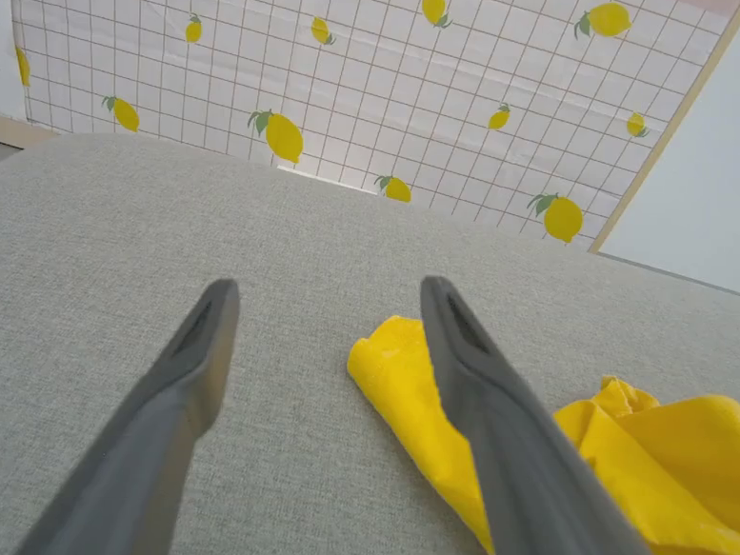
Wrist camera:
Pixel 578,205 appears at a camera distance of 38 inches.
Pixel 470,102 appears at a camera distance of 34 inches.
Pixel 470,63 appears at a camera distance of 32 inches.
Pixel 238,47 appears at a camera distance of 32 inches.
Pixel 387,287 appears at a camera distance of 12 inches.
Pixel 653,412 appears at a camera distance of 9 inches.
